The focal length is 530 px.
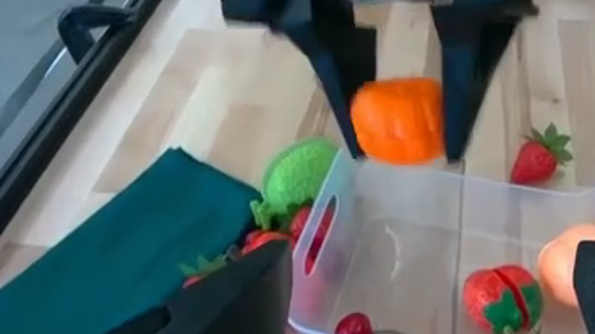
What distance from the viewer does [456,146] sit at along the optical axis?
23.9 centimetres

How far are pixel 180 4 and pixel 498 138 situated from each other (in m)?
0.403

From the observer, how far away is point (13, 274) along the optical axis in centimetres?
43.1

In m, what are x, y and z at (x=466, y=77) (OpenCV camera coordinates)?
(0.074, -0.039, 0.221)

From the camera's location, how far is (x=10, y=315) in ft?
1.305

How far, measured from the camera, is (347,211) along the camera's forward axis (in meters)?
0.393

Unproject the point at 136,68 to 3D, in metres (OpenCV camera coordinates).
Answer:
(-0.160, -0.100, 0.572)

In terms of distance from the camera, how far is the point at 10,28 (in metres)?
2.315

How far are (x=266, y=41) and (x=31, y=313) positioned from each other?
32.5 centimetres

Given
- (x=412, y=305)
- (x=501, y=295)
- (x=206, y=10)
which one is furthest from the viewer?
(x=206, y=10)

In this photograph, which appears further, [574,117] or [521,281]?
[574,117]

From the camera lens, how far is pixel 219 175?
0.439 metres

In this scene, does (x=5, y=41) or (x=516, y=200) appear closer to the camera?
(x=516, y=200)

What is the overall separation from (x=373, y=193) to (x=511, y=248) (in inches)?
4.49

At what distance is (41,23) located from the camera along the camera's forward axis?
90.50 inches

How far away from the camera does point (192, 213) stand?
424 mm

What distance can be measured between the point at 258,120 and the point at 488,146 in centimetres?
20.7

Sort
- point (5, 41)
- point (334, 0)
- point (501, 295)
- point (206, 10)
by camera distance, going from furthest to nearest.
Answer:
point (5, 41)
point (206, 10)
point (501, 295)
point (334, 0)

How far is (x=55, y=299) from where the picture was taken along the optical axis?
1.313 feet

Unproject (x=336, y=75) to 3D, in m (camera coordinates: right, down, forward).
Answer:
(0.020, -0.046, 0.264)

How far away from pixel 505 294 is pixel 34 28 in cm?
238.5

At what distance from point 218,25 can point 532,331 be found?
0.455 metres

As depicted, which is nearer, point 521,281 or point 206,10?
point 521,281
